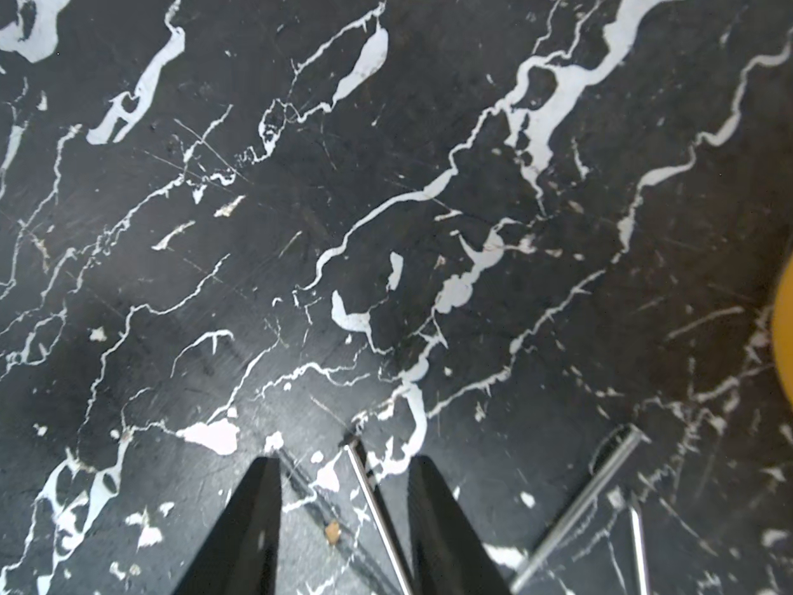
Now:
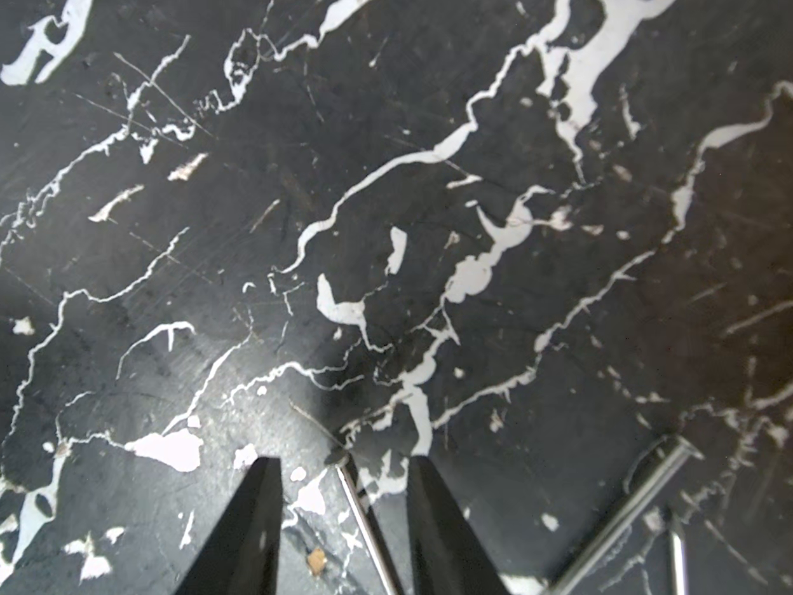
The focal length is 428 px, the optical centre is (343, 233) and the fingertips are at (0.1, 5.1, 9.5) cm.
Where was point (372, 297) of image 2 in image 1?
[376, 309]
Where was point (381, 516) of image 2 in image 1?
[385, 494]
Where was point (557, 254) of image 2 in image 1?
[525, 273]
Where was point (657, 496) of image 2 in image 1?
[616, 476]
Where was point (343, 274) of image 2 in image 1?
[352, 290]
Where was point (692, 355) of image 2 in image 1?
[641, 356]
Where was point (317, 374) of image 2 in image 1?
[332, 373]
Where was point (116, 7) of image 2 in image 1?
[176, 84]
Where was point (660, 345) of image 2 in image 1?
[614, 348]
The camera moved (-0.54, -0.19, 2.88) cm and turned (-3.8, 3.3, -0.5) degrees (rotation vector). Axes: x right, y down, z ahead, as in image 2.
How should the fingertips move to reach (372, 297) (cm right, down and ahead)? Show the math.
Match in image 1: (376, 309)
Lens distortion: small
Without the rotation = (376, 309) rotated by (3.8, -3.3, 0.5) degrees = (351, 280)
Parallax in x = 351 − 372 = -21 px
Pixels from centre = 351 − 343 = 8 px
Depth = (focal length × move right − pixels from centre × move ahead) / parallax = (428 × (-0.54) − 8 × 2.88) / (-21) = (-231.12 − 23.04) / (-21) = -254.16 / (-21) = 12.1 cm
Right of the camera = (x − centre x) × depth / focal length = (372 − 343) × 12.1 / 428 = 0.8 cm
Down from the camera = (y − centre y) × depth / focal length = (297 − 233) × 12.1 / 428 = 1.8 cm
From the fingertips = (right, down, depth) − fingertips = (0.8, 1.8, 12.1) − (0.1, 5.1, 9.5) = (0.7, -3.3, 2.6) cm
Is that point where the fingertips would close? no
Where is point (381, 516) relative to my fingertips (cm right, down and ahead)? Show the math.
Match in image 1: (385, 494)
Lens distortion: small
Without the rotation = (385, 494) rotated by (3.8, -3.3, 0.5) degrees = (357, 456)
Parallax in y = 456 − 516 = -60 px
Pixels from centre = 456 − 233 = 223 px
Depth = (focal length × move down − pixels from centre × move ahead) / parallax = (428 × (-0.19) − 223 × 2.88) / (-60) = (-81.32 − 642.24) / (-60) = -723.56 / (-60) = 12.1 cm
Right of the camera ≈ 1.1 cm
Down from the camera ≈ 7.5 cm
From the fingertips = (right, down, depth) − fingertips = (1.1, 7.5, 12.1) − (0.1, 5.1, 9.5) = (1.0, 2.4, 2.6) cm
Is that point where the fingertips would close? no
